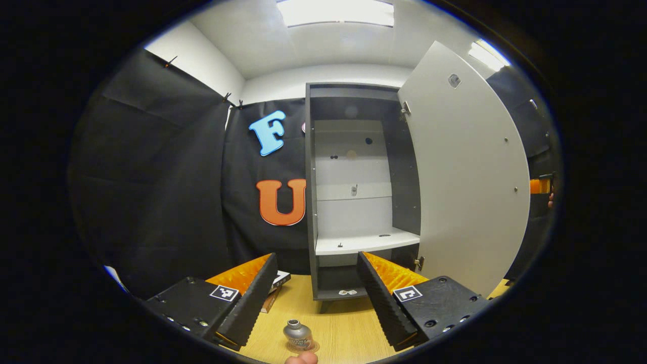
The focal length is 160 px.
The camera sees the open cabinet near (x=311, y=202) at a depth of 41.8 cm.
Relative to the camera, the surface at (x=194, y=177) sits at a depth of 67.2 cm.
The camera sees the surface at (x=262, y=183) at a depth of 87.3 cm.
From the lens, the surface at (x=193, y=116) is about 64.5 cm away.
